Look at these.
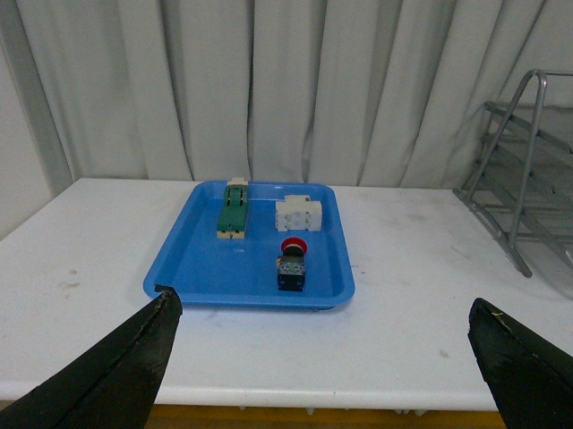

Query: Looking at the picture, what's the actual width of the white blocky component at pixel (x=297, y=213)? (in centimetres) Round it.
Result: 7 cm.
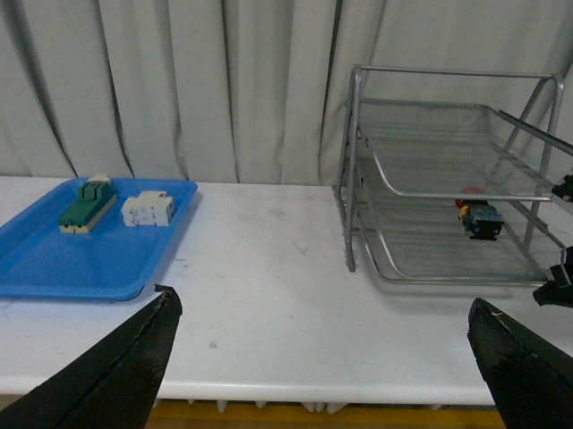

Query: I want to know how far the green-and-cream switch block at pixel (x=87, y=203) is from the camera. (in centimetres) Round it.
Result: 64 cm.
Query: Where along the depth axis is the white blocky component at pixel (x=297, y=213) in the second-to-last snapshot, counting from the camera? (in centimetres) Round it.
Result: 59 cm.
